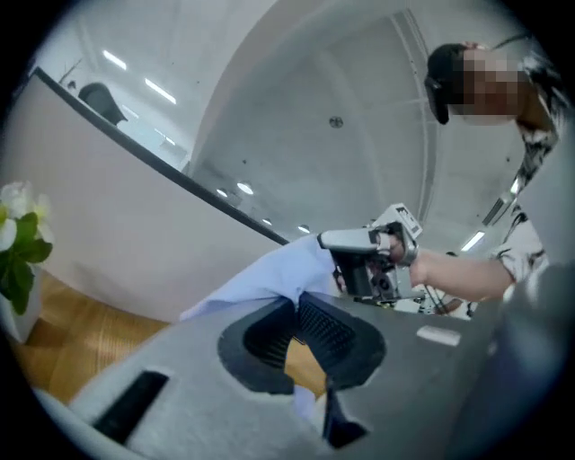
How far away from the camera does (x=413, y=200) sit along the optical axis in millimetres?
2971

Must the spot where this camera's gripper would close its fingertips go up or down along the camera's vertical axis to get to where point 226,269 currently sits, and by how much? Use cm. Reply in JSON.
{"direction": "down", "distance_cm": 2.8}

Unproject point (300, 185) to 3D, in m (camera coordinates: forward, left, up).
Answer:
(4.729, -0.284, 1.506)

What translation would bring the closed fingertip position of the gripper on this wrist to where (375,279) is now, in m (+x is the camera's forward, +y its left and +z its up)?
(0.071, -0.119, -0.027)

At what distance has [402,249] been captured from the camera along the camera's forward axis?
16.6cm

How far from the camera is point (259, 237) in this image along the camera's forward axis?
0.28 m

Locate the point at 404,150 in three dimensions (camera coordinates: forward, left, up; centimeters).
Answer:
(200.4, -220.8, 152.1)

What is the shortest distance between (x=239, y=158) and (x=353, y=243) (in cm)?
516.9

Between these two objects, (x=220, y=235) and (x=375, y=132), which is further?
(x=375, y=132)

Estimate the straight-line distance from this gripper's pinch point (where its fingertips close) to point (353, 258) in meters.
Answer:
0.13

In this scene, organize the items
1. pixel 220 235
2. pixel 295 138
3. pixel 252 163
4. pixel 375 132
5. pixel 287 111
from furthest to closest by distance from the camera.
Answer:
pixel 252 163, pixel 295 138, pixel 287 111, pixel 375 132, pixel 220 235

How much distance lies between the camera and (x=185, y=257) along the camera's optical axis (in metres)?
0.18

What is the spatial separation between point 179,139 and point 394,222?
5266 millimetres

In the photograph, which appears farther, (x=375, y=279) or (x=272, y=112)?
(x=272, y=112)

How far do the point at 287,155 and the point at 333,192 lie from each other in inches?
75.05

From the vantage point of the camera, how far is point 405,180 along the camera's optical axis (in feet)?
8.52

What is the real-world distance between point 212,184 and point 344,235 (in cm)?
684.5

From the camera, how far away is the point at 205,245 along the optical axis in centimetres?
20.6

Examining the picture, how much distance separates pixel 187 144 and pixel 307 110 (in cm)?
364.9

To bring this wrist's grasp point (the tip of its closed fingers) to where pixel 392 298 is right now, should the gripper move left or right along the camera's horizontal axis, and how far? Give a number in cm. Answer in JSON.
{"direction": "right", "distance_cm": 13.4}

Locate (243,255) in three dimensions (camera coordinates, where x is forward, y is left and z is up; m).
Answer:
(0.260, 0.098, -0.057)

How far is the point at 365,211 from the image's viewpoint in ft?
14.91

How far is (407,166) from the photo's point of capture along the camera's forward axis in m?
2.28

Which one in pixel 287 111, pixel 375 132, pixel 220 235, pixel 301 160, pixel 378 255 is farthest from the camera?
pixel 301 160

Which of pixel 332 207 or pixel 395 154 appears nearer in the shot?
pixel 395 154

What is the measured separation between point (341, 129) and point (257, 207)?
19.186 feet

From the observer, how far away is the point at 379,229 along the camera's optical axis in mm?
182
